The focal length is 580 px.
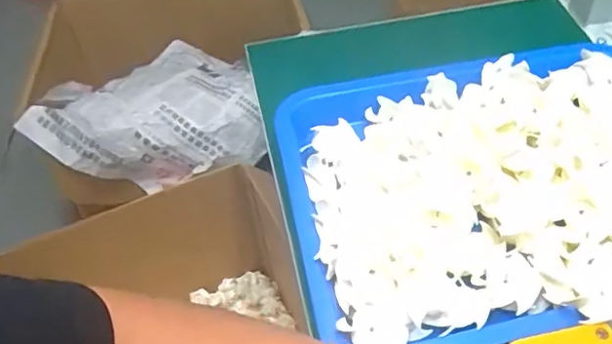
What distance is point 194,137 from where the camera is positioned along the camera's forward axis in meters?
1.01

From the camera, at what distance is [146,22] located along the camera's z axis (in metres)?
1.30

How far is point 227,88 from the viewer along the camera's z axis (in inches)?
41.16

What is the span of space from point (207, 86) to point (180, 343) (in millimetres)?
801

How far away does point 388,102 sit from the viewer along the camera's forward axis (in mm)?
502

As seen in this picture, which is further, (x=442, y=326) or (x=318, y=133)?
(x=318, y=133)

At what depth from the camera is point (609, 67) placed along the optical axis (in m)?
0.50

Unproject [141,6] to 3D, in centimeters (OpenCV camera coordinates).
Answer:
(-33.3, -33.8, 125.8)

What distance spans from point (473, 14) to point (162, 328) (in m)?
0.48

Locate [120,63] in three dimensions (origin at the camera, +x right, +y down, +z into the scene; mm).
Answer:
(-436, -254, 1452)

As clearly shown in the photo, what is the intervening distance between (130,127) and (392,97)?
2.035ft

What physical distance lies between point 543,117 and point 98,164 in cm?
80.6

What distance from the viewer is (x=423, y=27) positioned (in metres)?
0.63

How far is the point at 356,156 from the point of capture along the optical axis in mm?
454

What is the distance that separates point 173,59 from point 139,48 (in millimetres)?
259

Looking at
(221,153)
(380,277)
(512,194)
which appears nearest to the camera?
(380,277)

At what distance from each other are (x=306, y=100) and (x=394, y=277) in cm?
19.6

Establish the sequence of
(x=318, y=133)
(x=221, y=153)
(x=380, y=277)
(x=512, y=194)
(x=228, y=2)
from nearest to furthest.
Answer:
(x=380, y=277)
(x=512, y=194)
(x=318, y=133)
(x=221, y=153)
(x=228, y=2)

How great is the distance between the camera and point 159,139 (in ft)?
3.30

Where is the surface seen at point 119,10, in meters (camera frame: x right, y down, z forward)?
(-0.383, -0.333, 1.276)

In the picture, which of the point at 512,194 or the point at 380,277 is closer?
the point at 380,277

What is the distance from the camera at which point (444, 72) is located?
0.51m

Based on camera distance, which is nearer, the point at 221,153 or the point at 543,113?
the point at 543,113
